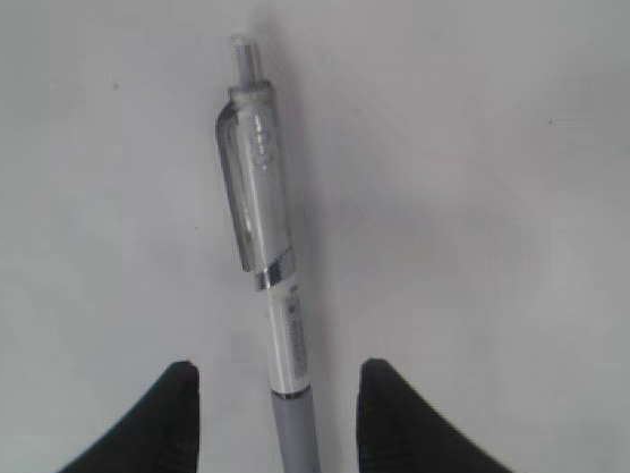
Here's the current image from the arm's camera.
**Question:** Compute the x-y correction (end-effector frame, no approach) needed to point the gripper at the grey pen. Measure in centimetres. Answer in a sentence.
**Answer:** In its own frame, the gripper should go toward the grey pen by 0.7 centimeters to the left and 5.2 centimeters up.

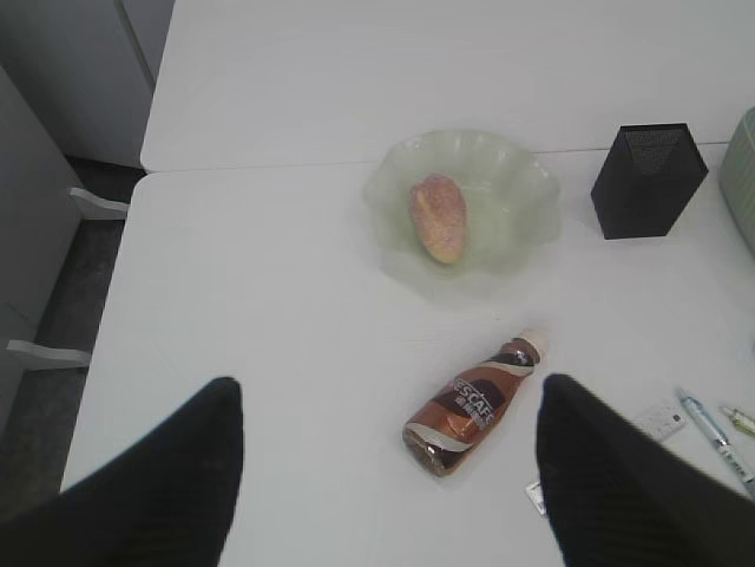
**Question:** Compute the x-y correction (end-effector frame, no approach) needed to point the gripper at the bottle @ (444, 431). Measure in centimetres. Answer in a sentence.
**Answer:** In its own frame, the gripper should go toward the bottle @ (444, 431) by 5.1 centimeters to the right and 23.8 centimeters down.

